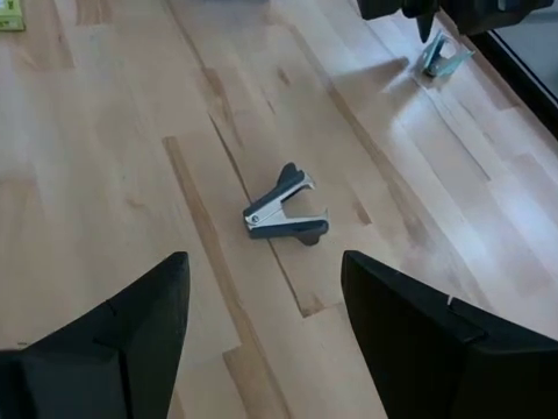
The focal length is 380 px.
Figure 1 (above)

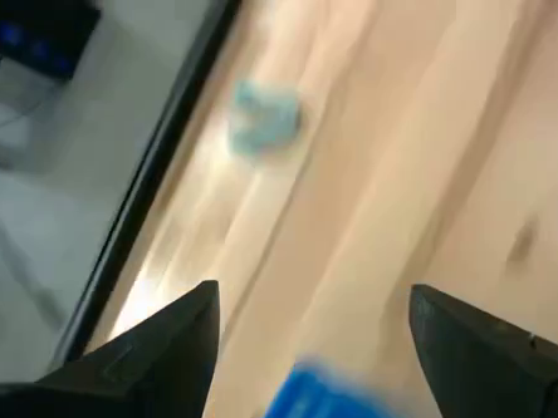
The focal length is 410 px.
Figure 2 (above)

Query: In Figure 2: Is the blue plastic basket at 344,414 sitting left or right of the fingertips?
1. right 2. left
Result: 1. right
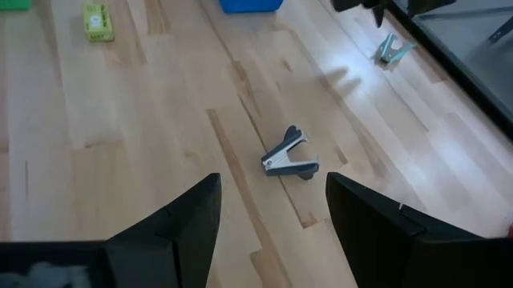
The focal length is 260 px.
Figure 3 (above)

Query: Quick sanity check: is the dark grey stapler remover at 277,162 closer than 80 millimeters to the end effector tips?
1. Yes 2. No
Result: 2. No
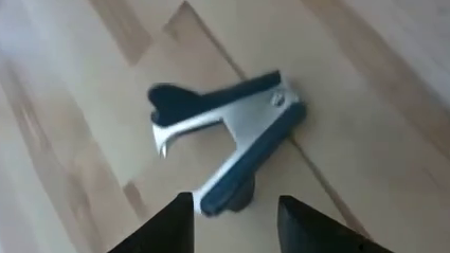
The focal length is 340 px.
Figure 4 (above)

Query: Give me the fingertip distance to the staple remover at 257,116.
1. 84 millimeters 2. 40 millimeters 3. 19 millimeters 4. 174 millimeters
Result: 2. 40 millimeters
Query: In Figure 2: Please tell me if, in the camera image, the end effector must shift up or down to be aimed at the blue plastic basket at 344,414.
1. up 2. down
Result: 2. down
